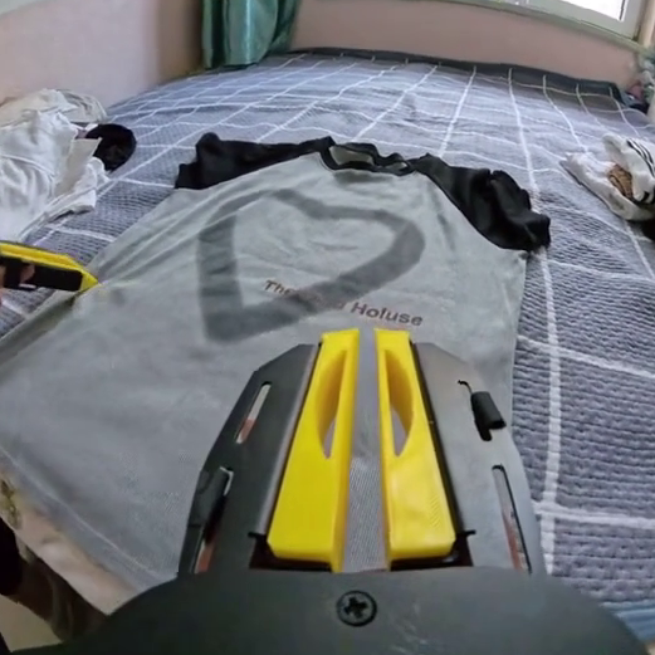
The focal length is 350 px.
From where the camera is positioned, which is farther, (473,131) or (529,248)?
(473,131)

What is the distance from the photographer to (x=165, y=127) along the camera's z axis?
34.62 inches

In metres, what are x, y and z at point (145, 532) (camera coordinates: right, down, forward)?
(-0.145, 0.152, 0.226)

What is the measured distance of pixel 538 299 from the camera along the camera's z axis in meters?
0.369

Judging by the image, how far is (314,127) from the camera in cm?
78.6

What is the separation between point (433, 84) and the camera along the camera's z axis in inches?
47.28

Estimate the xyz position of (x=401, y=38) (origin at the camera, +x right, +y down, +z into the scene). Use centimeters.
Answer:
(34.4, -159.5, 153.2)

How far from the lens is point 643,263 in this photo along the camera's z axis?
0.414 meters

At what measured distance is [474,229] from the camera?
463mm

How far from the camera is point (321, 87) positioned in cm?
112.6

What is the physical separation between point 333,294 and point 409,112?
0.820m

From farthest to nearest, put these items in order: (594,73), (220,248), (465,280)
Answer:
(594,73) → (220,248) → (465,280)

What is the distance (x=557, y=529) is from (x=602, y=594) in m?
0.067

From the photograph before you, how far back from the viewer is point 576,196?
546mm

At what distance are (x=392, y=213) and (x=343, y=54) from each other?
1814 mm

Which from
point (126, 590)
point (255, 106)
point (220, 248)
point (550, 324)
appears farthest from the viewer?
point (255, 106)

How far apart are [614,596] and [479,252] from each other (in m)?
0.411

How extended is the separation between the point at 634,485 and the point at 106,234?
0.748 meters

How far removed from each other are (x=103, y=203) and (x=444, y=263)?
627mm

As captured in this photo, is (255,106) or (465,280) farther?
(255,106)

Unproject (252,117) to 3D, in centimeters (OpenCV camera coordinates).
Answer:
(-22.3, -57.3, 87.3)

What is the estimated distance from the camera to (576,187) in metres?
0.584
